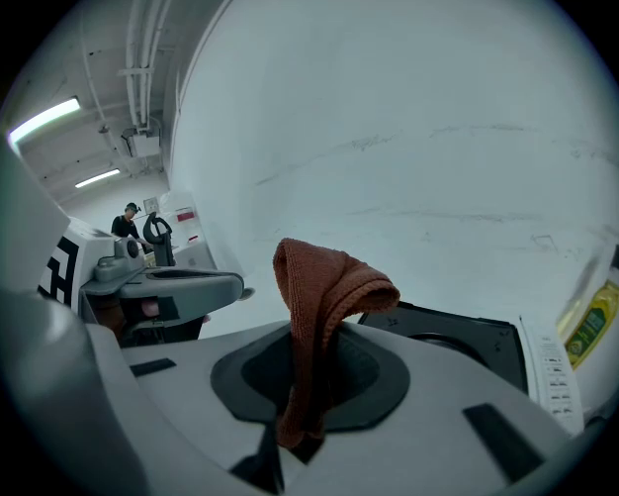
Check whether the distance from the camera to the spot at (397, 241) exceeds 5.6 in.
yes
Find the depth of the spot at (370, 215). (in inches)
From where the picture was taken, the spot at (370, 215) is about 8.7 in away.
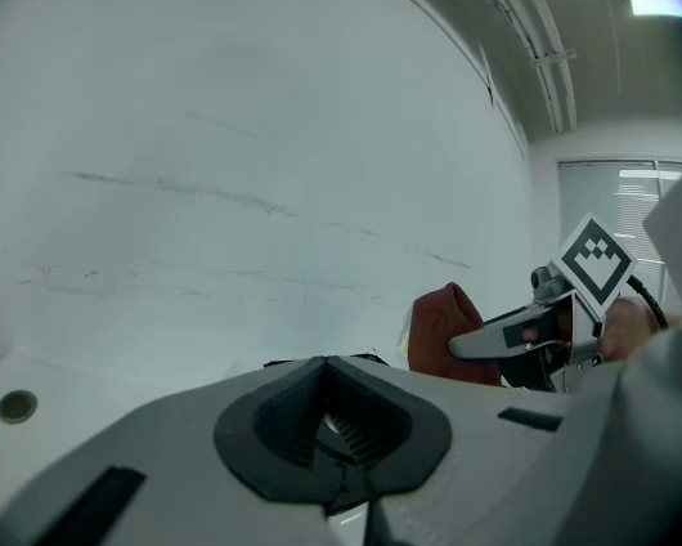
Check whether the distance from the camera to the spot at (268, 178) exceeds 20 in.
no
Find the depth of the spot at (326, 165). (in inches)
From where the picture was taken, the spot at (326, 165) is about 12.0 in away.
